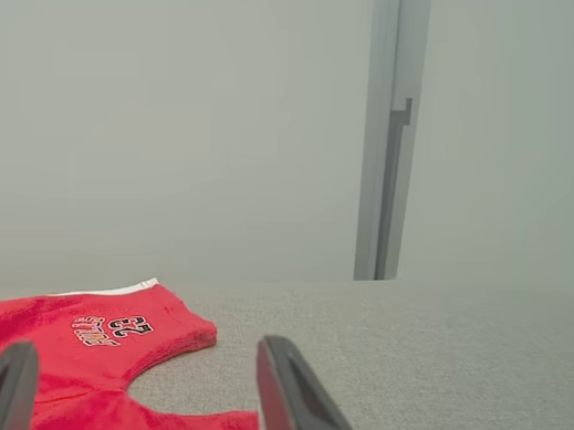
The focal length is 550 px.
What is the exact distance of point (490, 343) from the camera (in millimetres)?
437

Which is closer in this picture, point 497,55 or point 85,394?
point 85,394

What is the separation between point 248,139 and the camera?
2.607ft

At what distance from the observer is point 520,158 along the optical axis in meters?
0.84

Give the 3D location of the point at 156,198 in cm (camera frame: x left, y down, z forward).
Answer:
(18.9, -2.7, 80.4)

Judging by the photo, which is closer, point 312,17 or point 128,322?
point 128,322

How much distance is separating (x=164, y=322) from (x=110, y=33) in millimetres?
471

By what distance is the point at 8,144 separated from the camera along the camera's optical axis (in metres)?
0.76

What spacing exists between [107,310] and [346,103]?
47.2 cm

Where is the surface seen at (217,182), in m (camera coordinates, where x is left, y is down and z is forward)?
(0.099, -0.046, 0.807)

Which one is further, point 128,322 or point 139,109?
point 139,109

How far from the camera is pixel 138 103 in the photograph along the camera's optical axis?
2.512 ft

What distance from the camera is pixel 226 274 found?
846mm

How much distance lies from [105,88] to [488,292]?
53.2 cm

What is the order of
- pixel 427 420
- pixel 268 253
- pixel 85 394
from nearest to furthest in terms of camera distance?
pixel 85 394 → pixel 427 420 → pixel 268 253

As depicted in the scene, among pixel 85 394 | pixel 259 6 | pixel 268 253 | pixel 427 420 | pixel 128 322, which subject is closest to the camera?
pixel 85 394

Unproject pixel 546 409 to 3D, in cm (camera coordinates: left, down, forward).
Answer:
(-15.2, 11.7, 35.7)

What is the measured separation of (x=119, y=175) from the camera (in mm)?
789

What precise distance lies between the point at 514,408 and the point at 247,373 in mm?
159

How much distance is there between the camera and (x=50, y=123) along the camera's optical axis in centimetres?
75.8

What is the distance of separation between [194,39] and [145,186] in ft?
0.67

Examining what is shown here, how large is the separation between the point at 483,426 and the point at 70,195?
0.64m

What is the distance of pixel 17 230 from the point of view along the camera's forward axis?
79.4 centimetres
